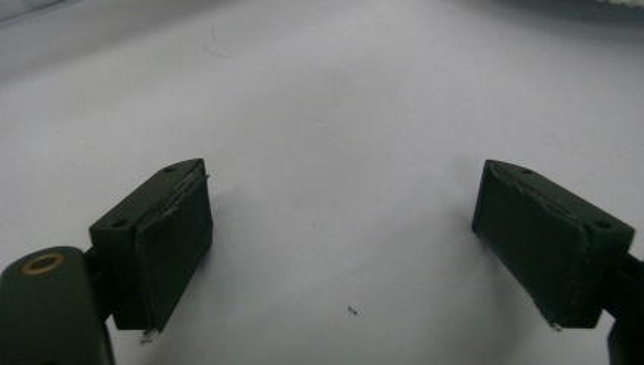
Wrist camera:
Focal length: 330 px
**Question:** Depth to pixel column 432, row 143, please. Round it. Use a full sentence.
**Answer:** Measured from the camera, pixel column 432, row 143 is 5 in away.

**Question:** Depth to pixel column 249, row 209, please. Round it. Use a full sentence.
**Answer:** Measured from the camera, pixel column 249, row 209 is 4 in away.

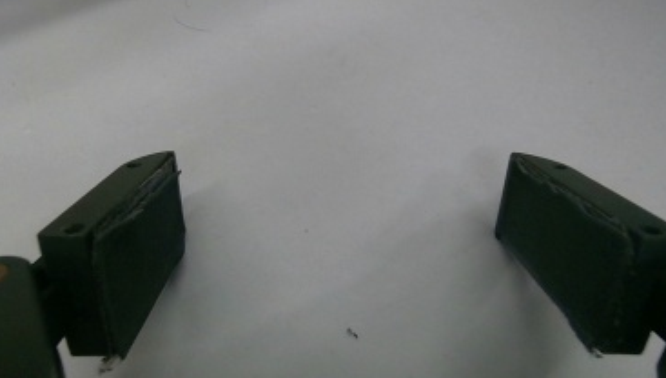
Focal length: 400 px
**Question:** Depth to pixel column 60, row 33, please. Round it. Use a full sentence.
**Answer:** Measured from the camera, pixel column 60, row 33 is 5 in away.

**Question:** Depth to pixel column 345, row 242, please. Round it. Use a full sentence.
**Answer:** Measured from the camera, pixel column 345, row 242 is 4 in away.

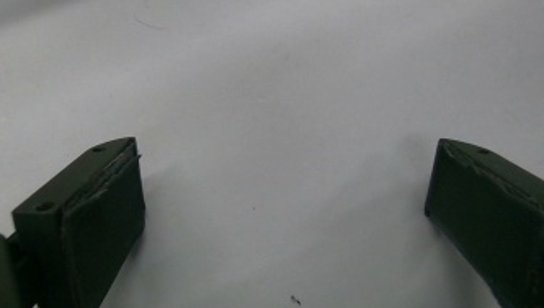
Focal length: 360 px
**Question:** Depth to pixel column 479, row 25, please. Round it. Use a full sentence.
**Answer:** Measured from the camera, pixel column 479, row 25 is 6 in away.

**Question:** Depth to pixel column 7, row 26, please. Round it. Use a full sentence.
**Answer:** Measured from the camera, pixel column 7, row 26 is 5 in away.

